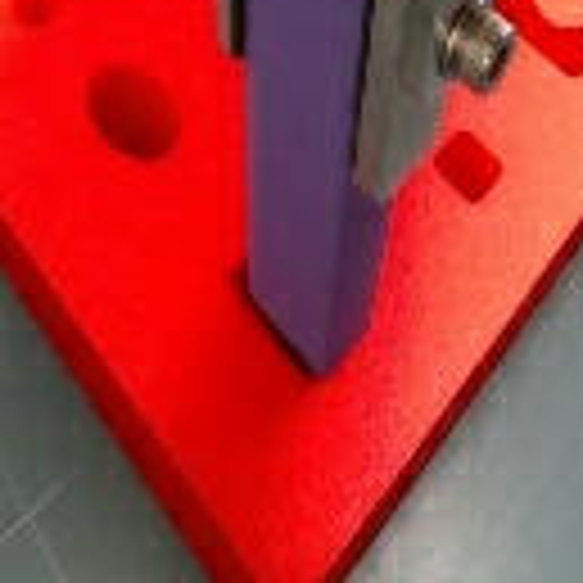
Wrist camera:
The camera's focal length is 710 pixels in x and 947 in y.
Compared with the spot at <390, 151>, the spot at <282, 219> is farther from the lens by 3.9 cm.
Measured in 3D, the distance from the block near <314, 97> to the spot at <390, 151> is 1.8 cm.
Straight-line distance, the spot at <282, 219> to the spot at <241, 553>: 6.4 cm.
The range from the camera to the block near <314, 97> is 13.3 cm.
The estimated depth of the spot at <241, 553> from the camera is 17.9 cm.
